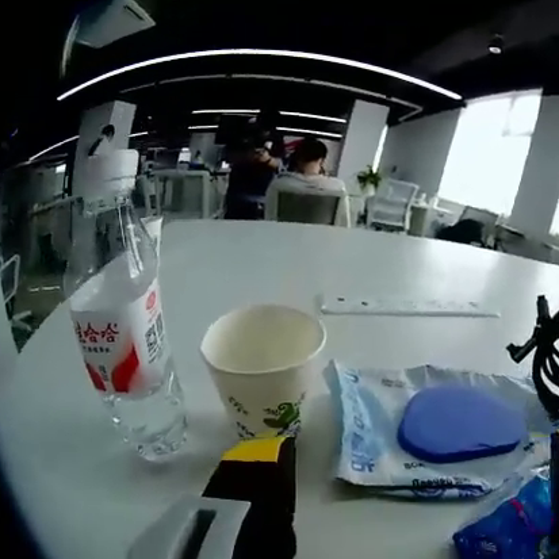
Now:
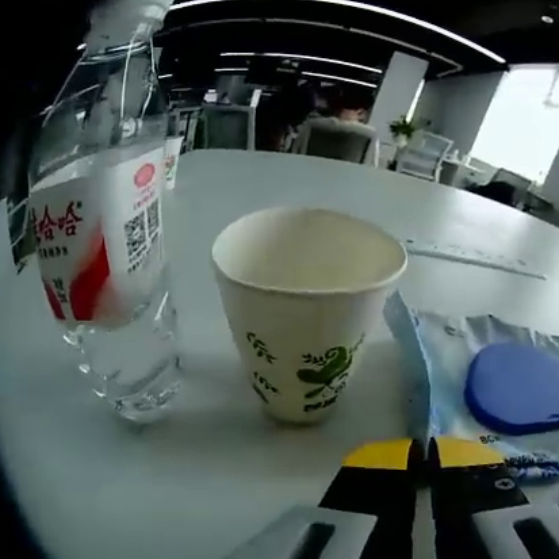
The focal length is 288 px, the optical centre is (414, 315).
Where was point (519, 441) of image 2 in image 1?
[443, 468]
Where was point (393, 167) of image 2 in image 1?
[363, 218]
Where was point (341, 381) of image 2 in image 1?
[296, 425]
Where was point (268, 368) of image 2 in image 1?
[246, 419]
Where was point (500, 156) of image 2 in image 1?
[465, 194]
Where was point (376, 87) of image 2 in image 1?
[342, 137]
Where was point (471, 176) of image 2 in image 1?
[440, 218]
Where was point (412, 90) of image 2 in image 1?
[376, 137]
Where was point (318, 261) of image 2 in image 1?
[274, 343]
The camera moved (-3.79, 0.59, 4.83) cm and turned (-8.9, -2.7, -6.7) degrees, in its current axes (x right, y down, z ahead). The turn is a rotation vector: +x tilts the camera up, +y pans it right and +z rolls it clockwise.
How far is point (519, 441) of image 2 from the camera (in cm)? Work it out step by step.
In image 1: (443, 468)
Lens distortion: too large to triangulate
Depth by eye ≈ 14.1 cm
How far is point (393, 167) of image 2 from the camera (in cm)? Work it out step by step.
In image 1: (363, 218)
Lens distortion: too large to triangulate
Depth by eye ≈ 276.3 cm
